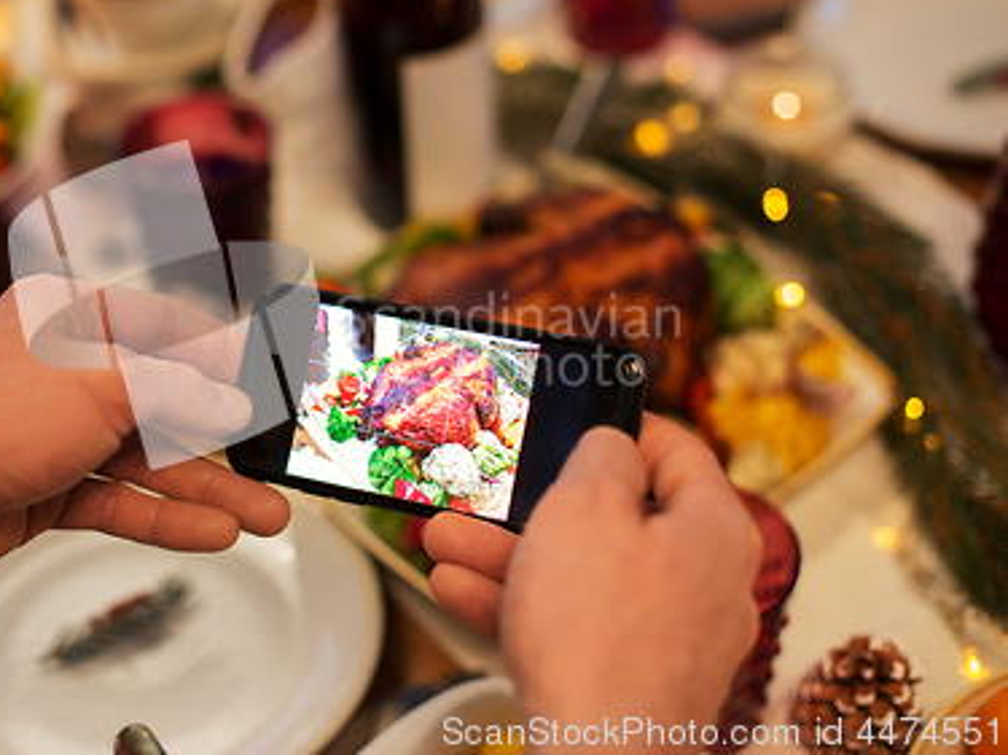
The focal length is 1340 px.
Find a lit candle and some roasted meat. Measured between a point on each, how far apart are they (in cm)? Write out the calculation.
Lit candle: at (786, 100), depth ≈ 84.1 cm
Roasted meat: at (581, 280), depth ≈ 72.5 cm
Offset across the image ≈ 18.9 cm
Depth offset = 84.1 - 72.5 = 11.6 cm
Distance = sqrt(offset across the image^2 + depth offset^2) = sqrt(18.9^2 + 11.6^2) = 22.2 cm
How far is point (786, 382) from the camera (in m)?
0.705
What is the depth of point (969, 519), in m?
0.635
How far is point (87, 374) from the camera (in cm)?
54.5
